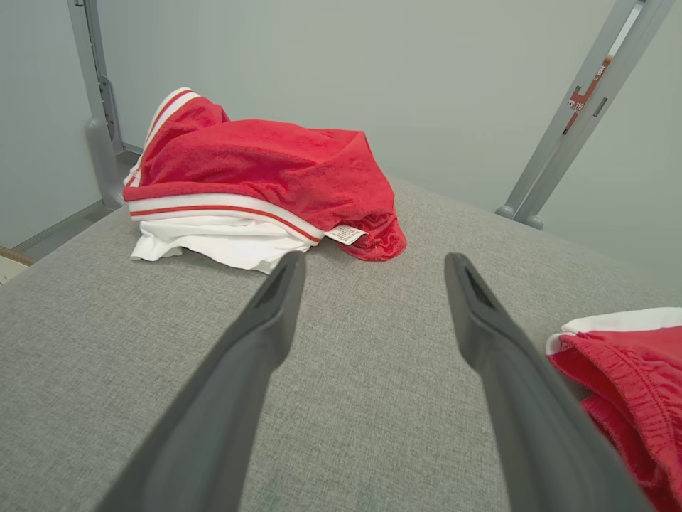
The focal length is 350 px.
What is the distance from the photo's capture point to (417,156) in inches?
29.04

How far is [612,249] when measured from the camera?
722 mm

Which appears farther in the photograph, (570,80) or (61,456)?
(570,80)

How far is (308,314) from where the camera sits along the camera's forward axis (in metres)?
0.256

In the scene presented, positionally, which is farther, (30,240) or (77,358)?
(30,240)

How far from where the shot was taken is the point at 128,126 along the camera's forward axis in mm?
901

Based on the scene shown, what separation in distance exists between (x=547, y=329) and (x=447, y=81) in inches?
20.86

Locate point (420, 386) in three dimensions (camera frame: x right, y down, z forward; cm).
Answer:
(5.3, 8.6, 22.9)

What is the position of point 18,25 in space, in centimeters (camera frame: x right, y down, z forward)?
(-44.8, -32.0, 46.9)

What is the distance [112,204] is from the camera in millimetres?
748

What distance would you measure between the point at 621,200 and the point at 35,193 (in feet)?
3.567

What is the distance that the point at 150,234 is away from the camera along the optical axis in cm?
28.2

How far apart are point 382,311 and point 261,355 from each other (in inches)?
7.87

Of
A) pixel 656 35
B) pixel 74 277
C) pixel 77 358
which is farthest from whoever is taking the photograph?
pixel 656 35

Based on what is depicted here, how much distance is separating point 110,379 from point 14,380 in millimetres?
52

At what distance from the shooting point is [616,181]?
0.642m

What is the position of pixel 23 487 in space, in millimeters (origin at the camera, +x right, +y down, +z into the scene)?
(-153, 112, 168)

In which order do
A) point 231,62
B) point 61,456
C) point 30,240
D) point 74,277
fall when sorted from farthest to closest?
1. point 231,62
2. point 30,240
3. point 74,277
4. point 61,456

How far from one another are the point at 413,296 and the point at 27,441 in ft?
0.827

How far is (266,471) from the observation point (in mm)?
186

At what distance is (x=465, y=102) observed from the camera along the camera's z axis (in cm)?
64.7

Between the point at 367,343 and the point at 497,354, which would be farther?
the point at 367,343

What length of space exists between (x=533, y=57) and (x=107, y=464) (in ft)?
2.468
